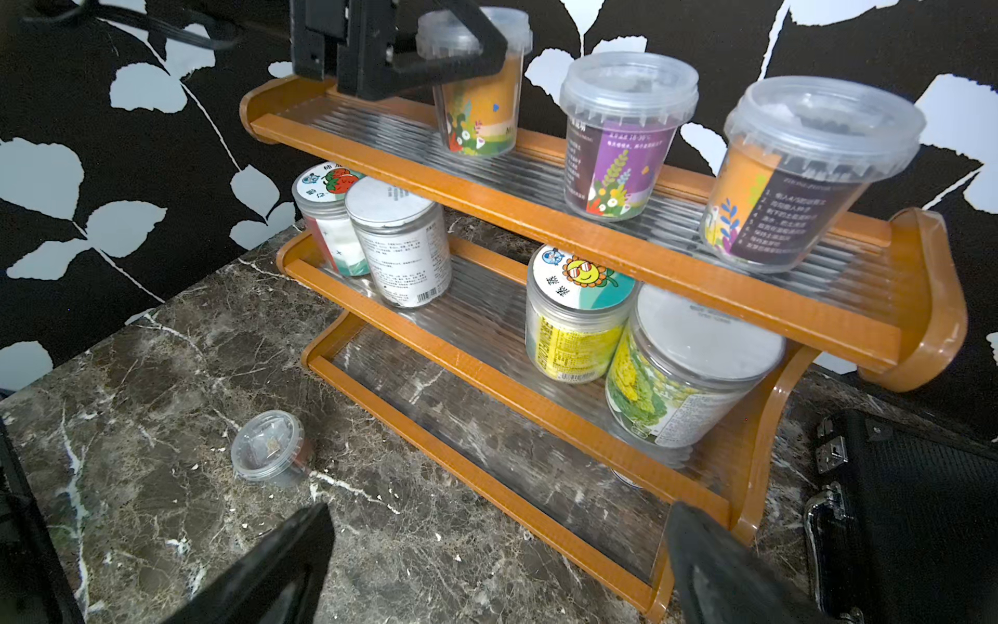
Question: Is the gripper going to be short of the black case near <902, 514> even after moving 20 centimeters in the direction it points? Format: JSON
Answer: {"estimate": false}

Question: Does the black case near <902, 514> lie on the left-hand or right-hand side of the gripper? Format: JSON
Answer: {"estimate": "right"}

